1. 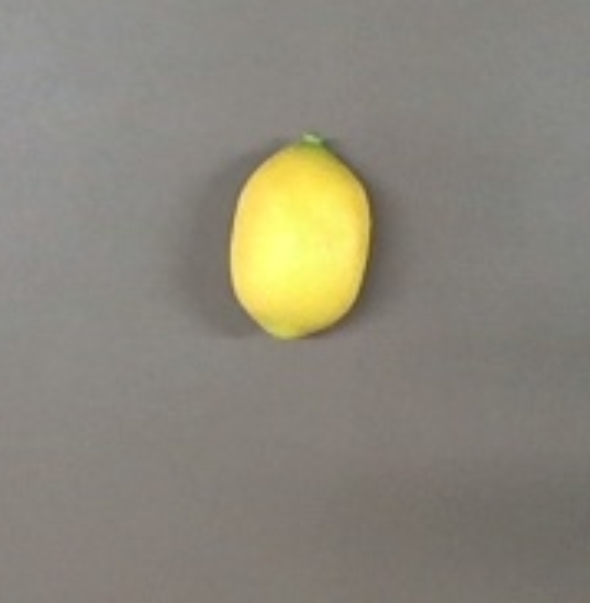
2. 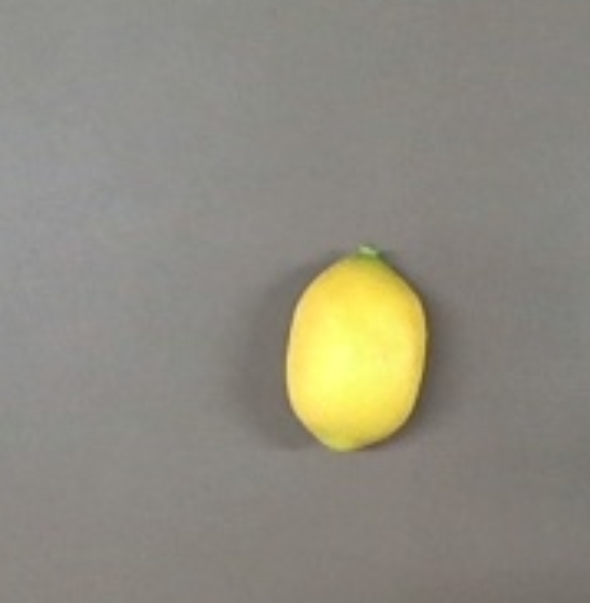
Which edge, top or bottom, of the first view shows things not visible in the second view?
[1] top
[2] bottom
[2] bottom
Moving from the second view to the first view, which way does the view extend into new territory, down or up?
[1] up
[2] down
[2] down
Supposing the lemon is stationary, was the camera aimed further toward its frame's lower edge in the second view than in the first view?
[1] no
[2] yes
[1] no
